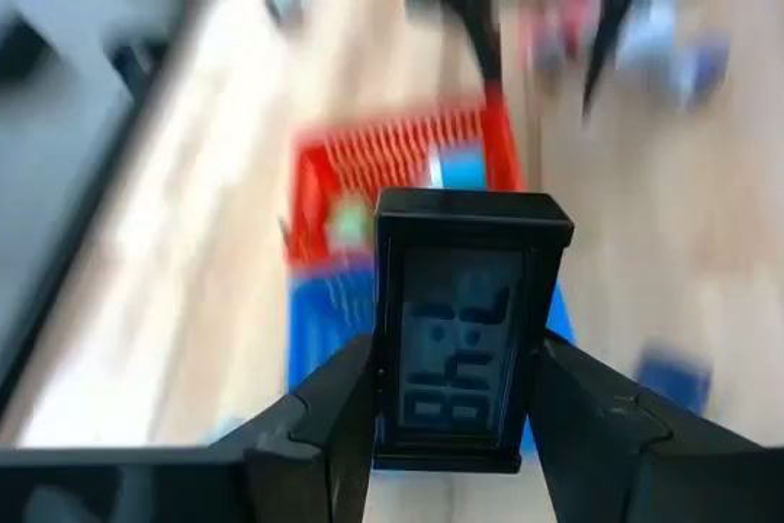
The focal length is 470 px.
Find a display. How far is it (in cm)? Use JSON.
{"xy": [460, 282], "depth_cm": 9.0}
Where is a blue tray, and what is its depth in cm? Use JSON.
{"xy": [333, 310], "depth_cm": 28.3}
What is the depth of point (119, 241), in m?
0.423
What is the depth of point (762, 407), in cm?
24.9
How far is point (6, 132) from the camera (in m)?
2.076
